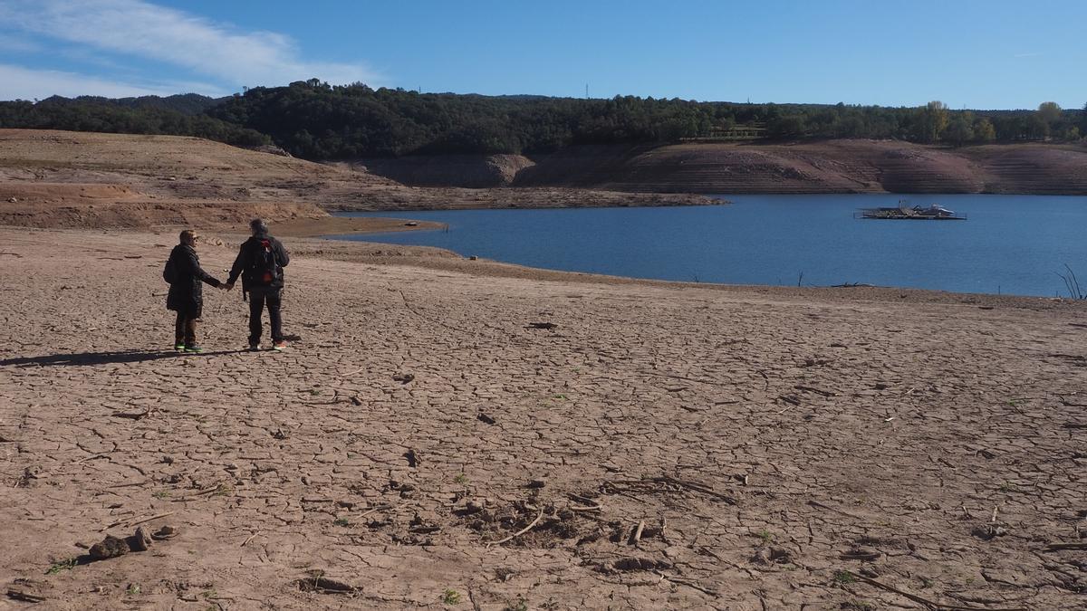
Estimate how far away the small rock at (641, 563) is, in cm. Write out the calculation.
Opposite edges: (612, 564), (670, 564)
Actual size ≈ 29.4 cm
Size in pixels = 670 - 612 = 58 px
Focal length ≈ 930 px
Depth = focal length × actual size / size in pixels = 930 × 29.4 / 58 = 471.4 cm
